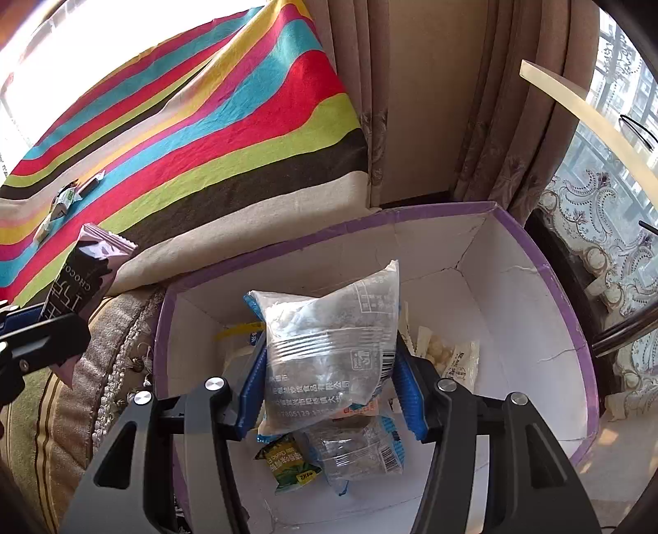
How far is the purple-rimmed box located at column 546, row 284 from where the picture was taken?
It's 15.8 centimeters away.
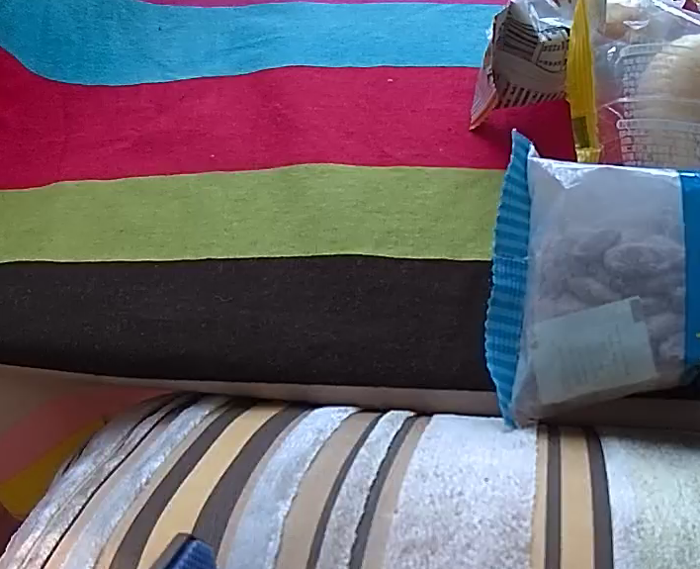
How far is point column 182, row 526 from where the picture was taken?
It's 12.5 centimeters away.
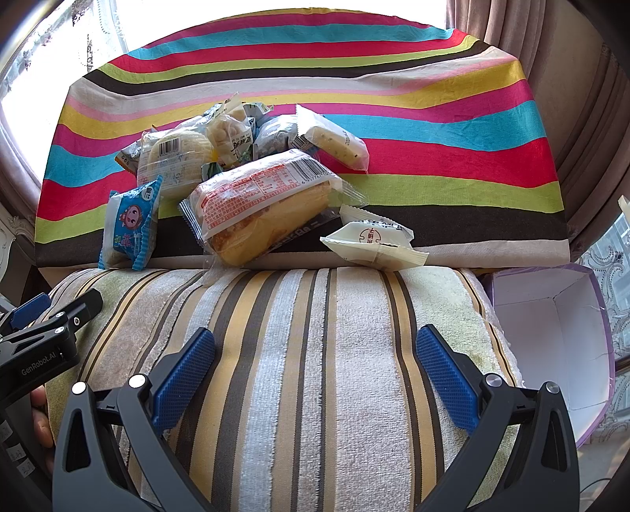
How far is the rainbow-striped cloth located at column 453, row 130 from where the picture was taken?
It's 28.6 centimeters away.
